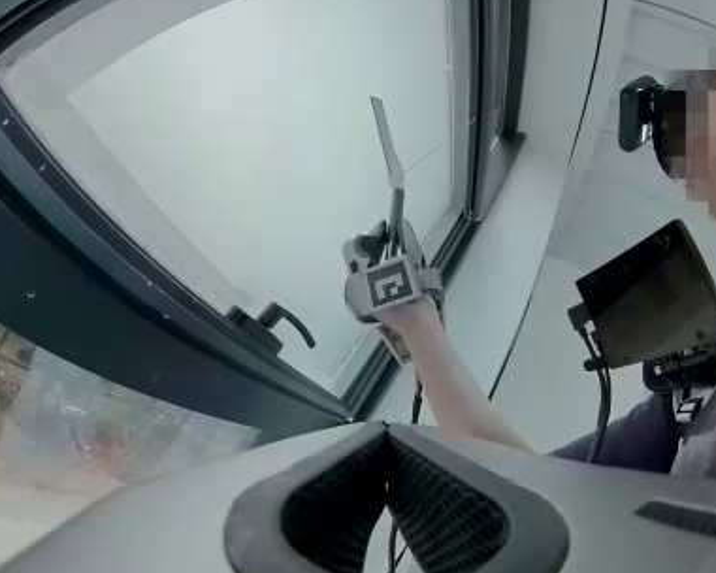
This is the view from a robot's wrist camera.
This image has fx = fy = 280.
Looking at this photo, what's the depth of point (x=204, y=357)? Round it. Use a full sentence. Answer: Point (x=204, y=357) has a depth from the camera of 28 cm.
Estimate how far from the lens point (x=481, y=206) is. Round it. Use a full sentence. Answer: The estimated depth of point (x=481, y=206) from the camera is 88 cm.
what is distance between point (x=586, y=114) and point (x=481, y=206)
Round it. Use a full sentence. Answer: Between point (x=586, y=114) and point (x=481, y=206), the distance is 83 cm.
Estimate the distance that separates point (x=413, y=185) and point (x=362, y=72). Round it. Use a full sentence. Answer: From point (x=413, y=185) to point (x=362, y=72) it is 33 cm.
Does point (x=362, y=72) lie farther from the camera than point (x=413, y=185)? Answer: no
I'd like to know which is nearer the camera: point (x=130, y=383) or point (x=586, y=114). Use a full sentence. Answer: Comparing point (x=130, y=383) with point (x=586, y=114), the nearer to the camera is point (x=130, y=383).
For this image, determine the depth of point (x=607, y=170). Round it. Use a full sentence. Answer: Along the camera's viewing axis, point (x=607, y=170) is 121 cm out.
